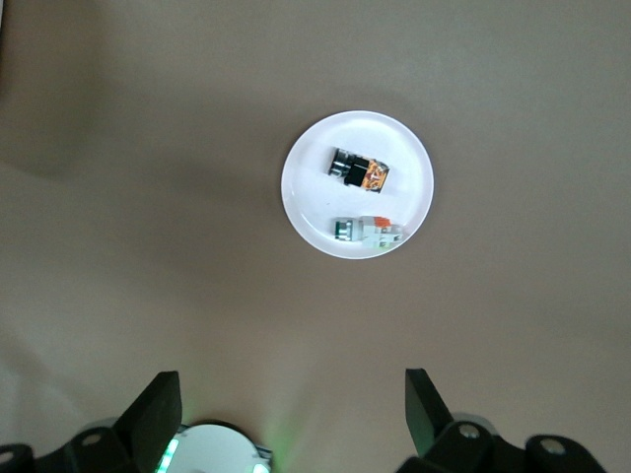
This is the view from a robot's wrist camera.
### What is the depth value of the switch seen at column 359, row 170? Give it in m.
0.444 metres from the camera.

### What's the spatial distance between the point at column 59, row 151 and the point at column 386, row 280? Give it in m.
Roughly 0.465 metres in a straight line.

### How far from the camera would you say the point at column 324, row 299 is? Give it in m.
Looks like 0.541 metres.

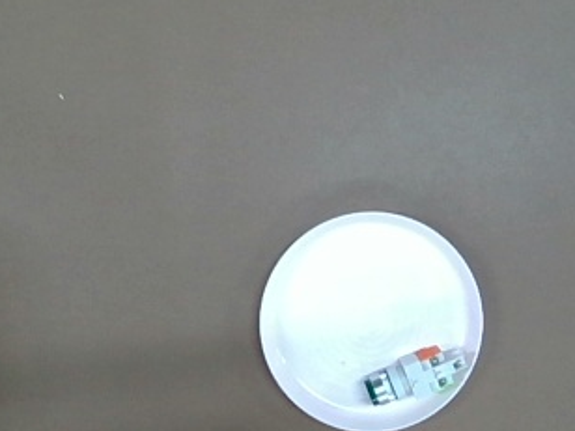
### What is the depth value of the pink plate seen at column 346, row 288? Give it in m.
0.602 metres from the camera.

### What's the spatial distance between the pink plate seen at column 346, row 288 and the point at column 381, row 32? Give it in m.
Roughly 0.211 metres in a straight line.

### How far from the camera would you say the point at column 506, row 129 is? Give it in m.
Looks like 0.601 metres.

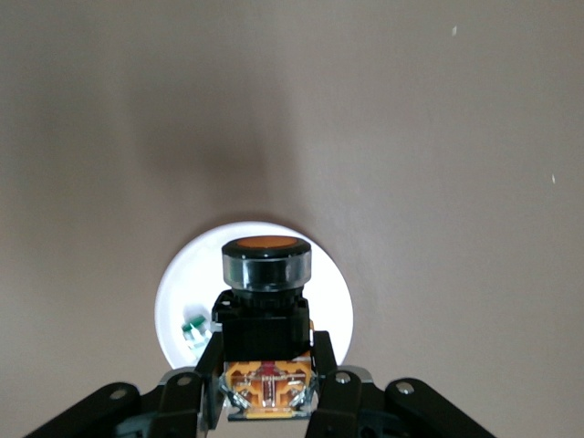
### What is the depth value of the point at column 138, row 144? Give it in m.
0.327 metres from the camera.

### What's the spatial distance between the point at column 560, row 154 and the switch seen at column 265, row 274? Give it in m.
Roughly 0.339 metres in a straight line.

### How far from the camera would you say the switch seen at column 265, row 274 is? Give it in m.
Looks like 0.127 metres.

